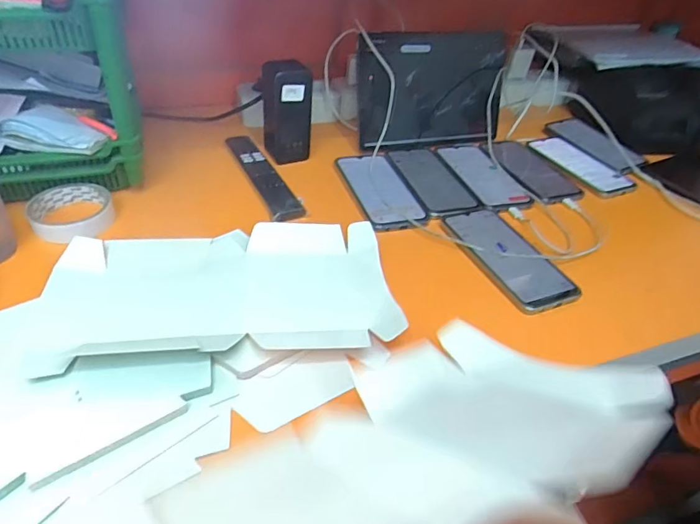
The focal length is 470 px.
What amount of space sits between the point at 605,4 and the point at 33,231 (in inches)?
39.04

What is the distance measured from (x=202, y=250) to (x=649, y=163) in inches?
27.01

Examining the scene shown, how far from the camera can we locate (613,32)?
0.84m

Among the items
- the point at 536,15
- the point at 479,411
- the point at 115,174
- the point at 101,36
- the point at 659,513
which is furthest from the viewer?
the point at 536,15

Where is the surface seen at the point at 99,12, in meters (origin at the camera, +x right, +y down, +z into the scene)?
(-0.248, -0.248, 0.470)

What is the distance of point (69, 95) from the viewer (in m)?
0.57

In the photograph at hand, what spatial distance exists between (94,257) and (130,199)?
0.13 metres

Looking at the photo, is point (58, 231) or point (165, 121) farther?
point (165, 121)

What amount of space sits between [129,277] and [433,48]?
1.743ft

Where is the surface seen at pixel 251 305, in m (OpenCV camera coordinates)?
(-0.093, 0.041, 0.449)

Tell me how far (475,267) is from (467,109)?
367 mm

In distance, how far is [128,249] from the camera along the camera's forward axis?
485 millimetres

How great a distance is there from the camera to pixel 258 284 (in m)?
0.47

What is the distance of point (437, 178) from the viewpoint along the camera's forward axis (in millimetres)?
670

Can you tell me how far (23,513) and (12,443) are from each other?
0.163 feet

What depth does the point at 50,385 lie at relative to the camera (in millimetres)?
364

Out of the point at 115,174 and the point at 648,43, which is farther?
the point at 648,43

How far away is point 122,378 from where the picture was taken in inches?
14.88

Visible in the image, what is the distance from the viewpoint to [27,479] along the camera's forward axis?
31.0 cm

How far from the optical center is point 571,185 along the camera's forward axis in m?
0.74

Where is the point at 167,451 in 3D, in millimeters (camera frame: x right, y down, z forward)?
(-131, 136, 340)

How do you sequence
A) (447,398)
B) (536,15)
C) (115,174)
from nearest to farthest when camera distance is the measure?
1. (447,398)
2. (115,174)
3. (536,15)

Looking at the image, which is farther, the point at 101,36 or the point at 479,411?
the point at 101,36
